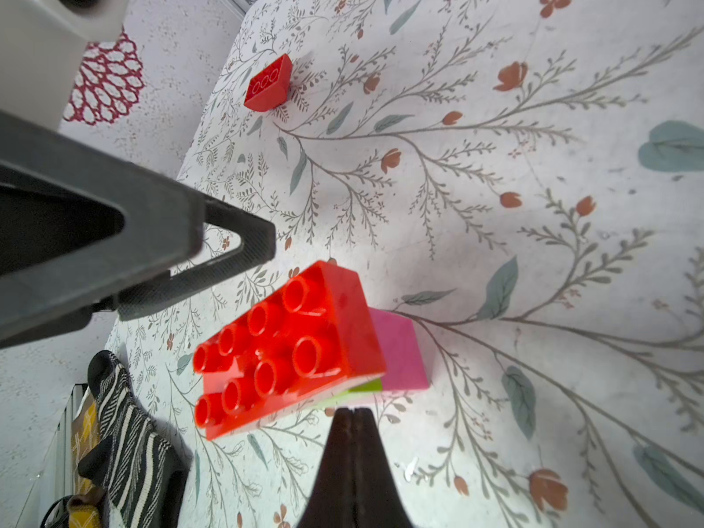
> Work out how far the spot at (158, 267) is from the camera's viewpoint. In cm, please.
6.8 cm
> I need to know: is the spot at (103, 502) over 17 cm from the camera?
yep
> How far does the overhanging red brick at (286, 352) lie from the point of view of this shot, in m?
0.091 m
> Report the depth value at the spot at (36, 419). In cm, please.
53.8 cm
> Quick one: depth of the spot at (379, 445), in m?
0.077 m
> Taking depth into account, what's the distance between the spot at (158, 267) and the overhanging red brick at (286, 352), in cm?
4.2 cm
